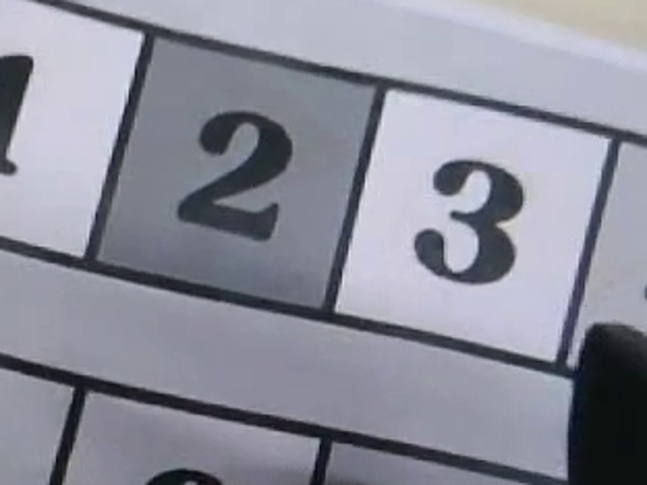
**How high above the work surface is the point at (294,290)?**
It's 0.0 cm up.

